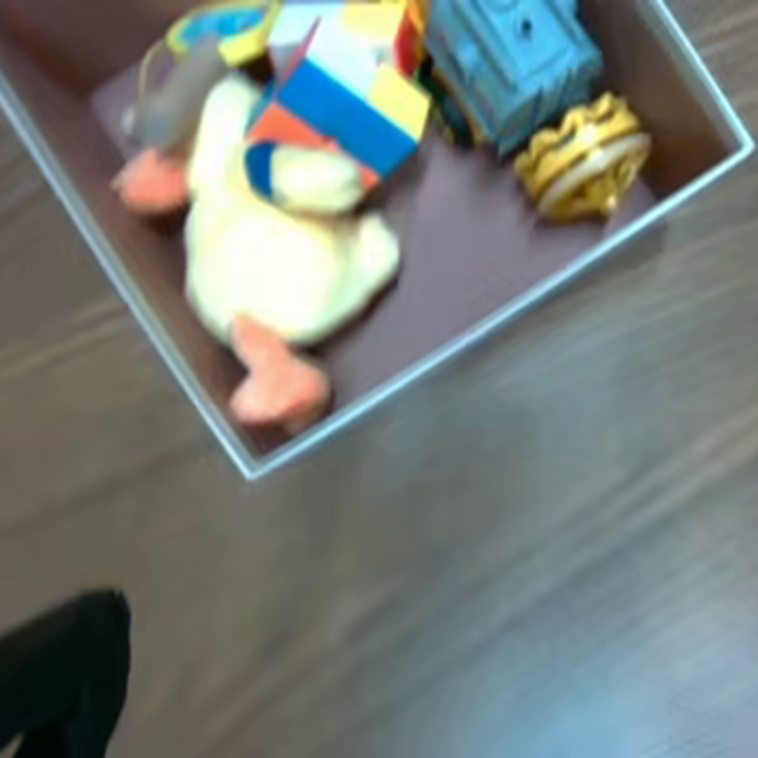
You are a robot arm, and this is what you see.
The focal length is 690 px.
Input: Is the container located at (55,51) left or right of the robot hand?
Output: Left.
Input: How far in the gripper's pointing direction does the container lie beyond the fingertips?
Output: Around 0.227 m.
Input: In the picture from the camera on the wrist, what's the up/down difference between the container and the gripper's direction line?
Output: Up: 0.071 m.
